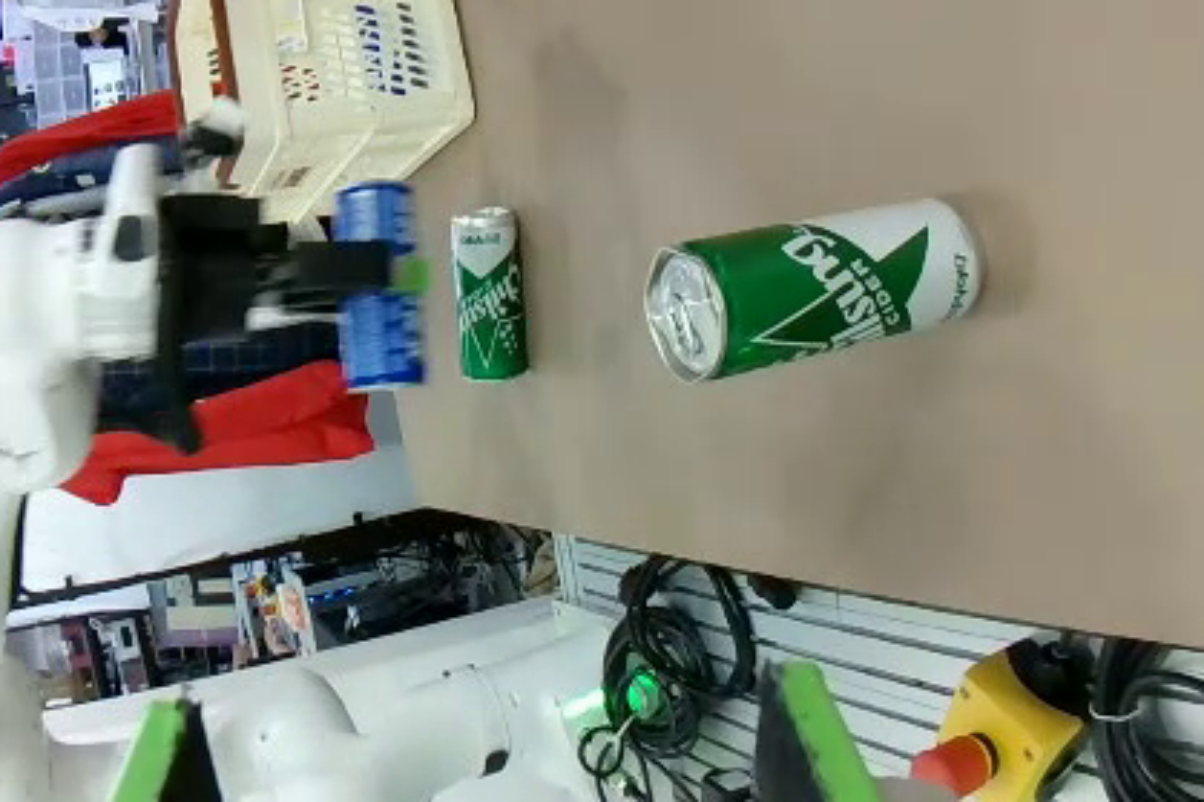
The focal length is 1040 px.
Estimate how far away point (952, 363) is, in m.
0.419
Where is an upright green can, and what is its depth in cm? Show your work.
Location: (811, 291)
Edge pixels: (801, 222), (825, 352)
Size in pixels = √((825 - 801)² + (352 - 222)²) = 132 px
Real size ≈ 4.8 cm
Distance = focal length · real size / size in pixels = 1040 · 4.8 / 132 = 37.8 cm
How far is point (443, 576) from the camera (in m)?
3.748
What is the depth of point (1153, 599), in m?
0.334
